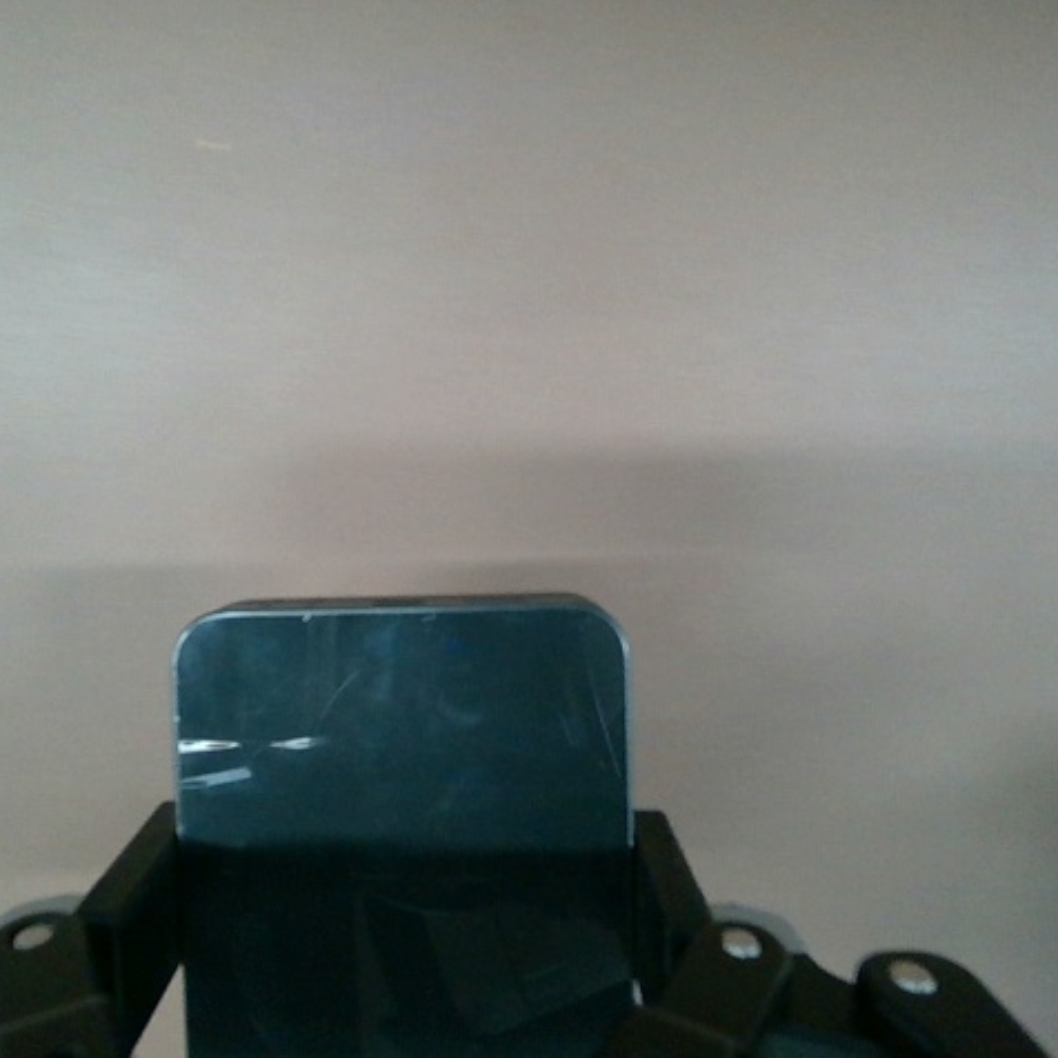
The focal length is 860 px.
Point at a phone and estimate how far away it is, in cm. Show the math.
Location: (405, 812)
Edge pixels: (179, 833), (632, 825)
Span in pixels = √((632 − 179)² + (833 − 825)²) = 453 px
Real span ≈ 7.4 cm
Distance from the camera = focal length × real span ÷ span in pixels = 860 × 7.4 ÷ 453 = 14.0 cm
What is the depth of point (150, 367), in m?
0.229
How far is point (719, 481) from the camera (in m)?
0.246
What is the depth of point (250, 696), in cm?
14.0
